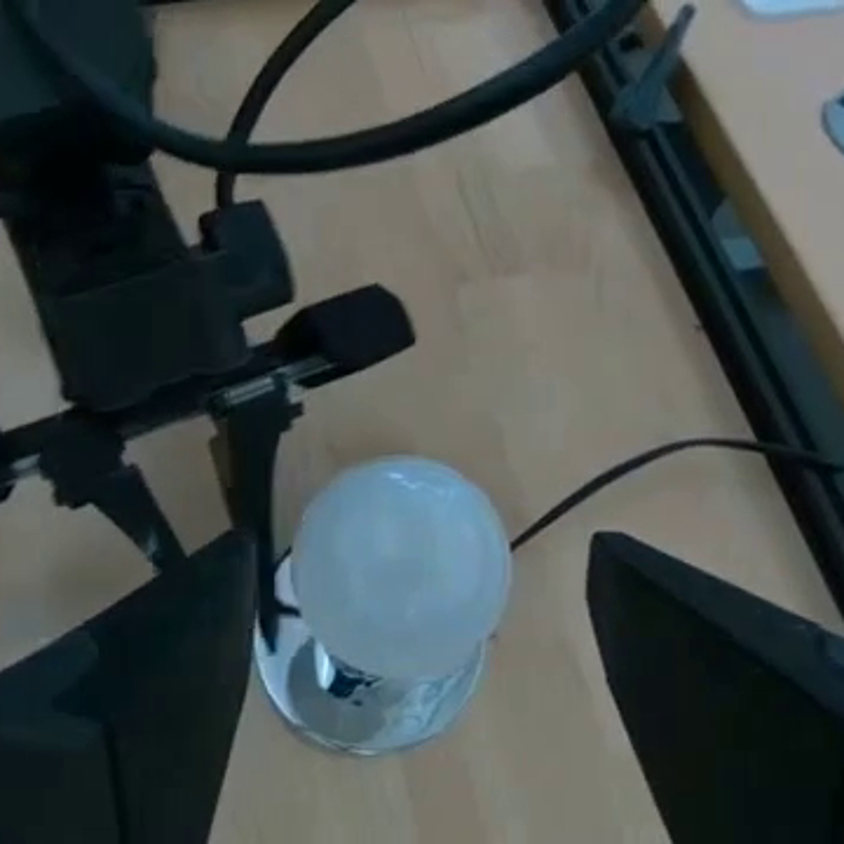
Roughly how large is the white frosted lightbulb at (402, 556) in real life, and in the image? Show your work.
Real size ≈ 5.8 cm
Opposite edges: (402, 458), (402, 676)
Size in the image = 676 - 458 = 218 px
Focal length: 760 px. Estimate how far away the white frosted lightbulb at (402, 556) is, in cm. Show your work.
Distance from the camera = focal length × real size / size in the image = 760 × 5.8 / 218 = 20.2 cm
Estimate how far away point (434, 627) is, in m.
0.197
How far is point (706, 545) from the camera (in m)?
0.354
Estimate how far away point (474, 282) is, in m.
0.409
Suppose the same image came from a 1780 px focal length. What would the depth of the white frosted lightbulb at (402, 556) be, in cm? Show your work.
Distance from the camera = focal length × real size / size in the image = 1780 × 5.8 / 218 = 47.4 cm
